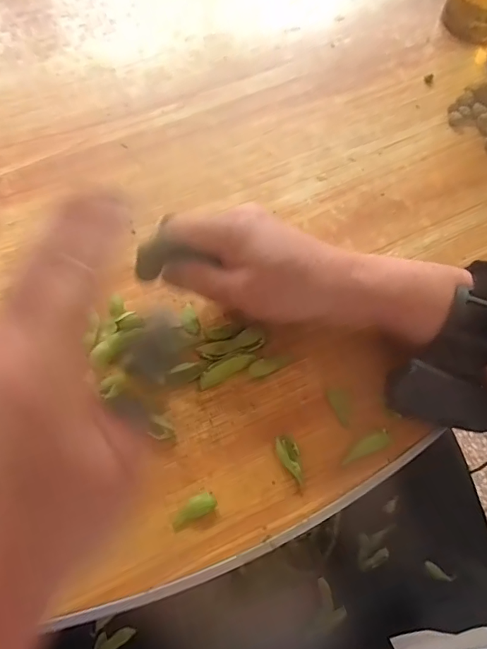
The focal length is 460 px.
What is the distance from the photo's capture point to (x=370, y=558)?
48.3cm

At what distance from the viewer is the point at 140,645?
0.43 metres

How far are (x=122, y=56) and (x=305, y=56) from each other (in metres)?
0.17

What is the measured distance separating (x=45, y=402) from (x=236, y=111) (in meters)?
0.34

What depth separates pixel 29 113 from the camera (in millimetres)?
396

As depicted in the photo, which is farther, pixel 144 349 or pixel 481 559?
pixel 481 559

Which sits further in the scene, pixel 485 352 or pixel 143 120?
pixel 143 120

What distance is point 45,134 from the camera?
389 mm

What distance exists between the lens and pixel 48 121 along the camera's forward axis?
394 mm

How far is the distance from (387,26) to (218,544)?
1.589ft

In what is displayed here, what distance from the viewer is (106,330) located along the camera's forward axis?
32.2 cm

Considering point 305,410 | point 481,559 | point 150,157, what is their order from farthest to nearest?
point 481,559
point 150,157
point 305,410

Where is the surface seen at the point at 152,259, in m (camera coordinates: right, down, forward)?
(-0.058, -0.042, 0.298)

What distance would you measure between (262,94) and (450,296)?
26.0 cm

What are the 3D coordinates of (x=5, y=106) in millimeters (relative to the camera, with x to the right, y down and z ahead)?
(-203, -186, 398)

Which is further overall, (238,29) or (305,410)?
(238,29)

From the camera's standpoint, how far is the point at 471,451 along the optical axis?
3.318 ft

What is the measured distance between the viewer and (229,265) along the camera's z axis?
0.933 feet

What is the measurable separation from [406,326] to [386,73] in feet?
0.93

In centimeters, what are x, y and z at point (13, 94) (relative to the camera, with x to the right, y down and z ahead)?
(-20.0, -20.0, 40.4)

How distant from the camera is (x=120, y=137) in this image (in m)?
0.39

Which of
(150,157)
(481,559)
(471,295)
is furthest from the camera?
(481,559)

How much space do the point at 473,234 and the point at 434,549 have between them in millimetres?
314
